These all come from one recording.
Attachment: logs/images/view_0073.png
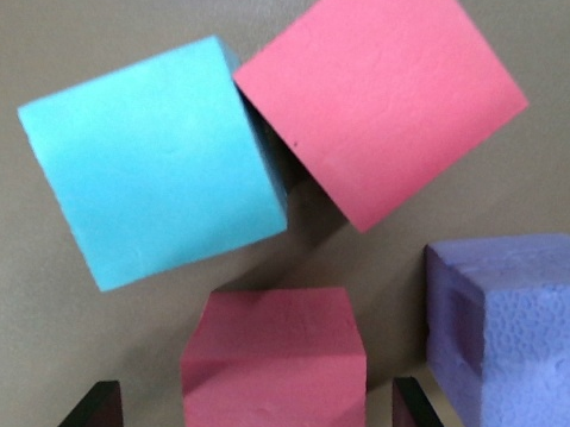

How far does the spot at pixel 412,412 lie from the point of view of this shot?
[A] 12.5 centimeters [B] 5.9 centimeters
[A]
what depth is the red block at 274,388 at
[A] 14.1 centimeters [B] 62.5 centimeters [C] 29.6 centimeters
[A]
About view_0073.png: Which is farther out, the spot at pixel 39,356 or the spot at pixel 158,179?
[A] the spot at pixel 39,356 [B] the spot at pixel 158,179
[A]
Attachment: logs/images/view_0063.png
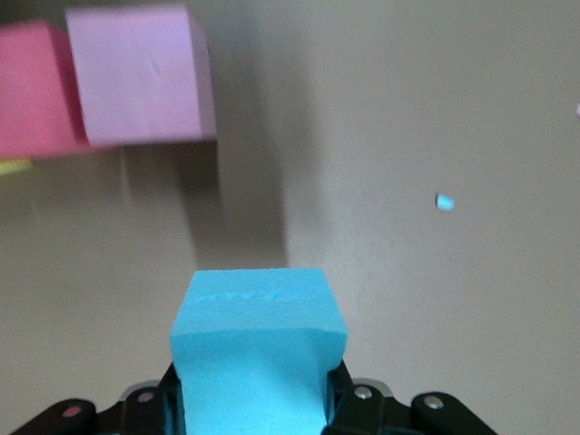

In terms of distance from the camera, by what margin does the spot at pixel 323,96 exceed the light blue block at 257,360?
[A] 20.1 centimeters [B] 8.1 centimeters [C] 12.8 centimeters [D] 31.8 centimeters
[C]
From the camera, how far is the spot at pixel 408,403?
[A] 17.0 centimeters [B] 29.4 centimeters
[B]
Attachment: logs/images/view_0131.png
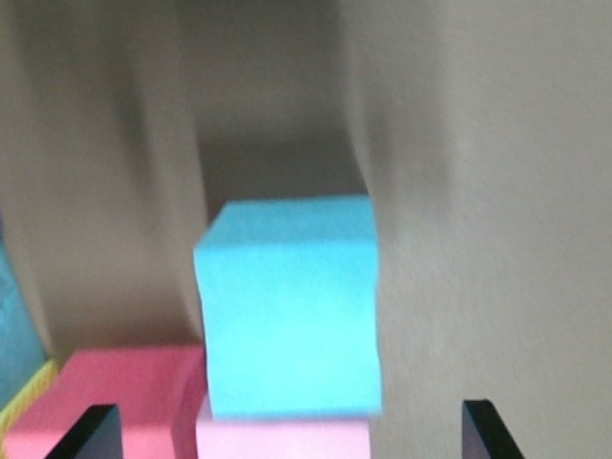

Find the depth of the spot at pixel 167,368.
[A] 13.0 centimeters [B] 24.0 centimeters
[B]
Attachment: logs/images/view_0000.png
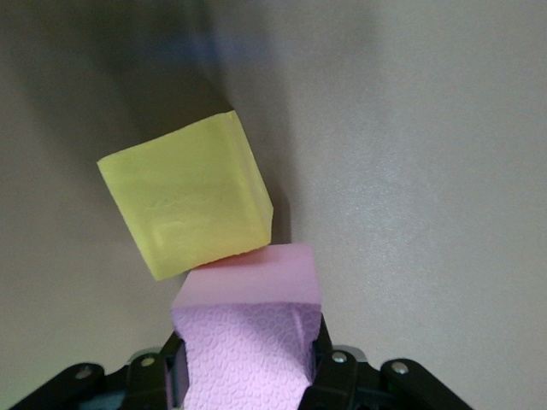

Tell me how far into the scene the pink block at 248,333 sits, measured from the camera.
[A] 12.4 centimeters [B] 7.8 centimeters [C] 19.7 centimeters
[A]
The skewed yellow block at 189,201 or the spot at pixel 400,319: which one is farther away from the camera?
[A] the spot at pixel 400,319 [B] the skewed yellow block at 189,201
[A]
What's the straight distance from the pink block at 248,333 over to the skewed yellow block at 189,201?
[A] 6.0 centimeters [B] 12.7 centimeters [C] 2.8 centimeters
[A]
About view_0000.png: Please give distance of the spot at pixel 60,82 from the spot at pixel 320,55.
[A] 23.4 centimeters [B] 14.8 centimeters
[B]
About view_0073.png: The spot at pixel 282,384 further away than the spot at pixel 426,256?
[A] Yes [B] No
[B]
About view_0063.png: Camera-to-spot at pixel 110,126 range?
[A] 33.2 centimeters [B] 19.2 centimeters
[B]
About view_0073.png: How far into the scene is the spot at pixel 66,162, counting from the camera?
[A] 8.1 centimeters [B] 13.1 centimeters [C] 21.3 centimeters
[B]
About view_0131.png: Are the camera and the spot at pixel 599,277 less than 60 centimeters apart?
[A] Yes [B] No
[A]
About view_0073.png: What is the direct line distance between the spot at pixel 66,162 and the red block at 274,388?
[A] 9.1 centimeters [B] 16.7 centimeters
[A]
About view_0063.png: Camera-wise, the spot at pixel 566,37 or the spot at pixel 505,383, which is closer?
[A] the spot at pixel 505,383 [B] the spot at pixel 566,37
[B]
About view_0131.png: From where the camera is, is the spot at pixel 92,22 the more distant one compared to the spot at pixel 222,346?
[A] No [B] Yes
[B]
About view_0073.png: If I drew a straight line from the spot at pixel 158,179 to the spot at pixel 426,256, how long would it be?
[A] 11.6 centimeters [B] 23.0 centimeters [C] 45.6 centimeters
[A]
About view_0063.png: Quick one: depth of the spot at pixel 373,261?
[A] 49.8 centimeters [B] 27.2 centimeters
[B]
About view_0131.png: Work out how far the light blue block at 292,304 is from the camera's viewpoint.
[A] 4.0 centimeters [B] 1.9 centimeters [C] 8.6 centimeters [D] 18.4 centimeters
[D]
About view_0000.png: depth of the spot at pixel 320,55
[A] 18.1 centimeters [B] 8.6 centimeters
[A]
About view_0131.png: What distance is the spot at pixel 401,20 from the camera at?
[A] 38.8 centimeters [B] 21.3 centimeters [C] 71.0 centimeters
[B]
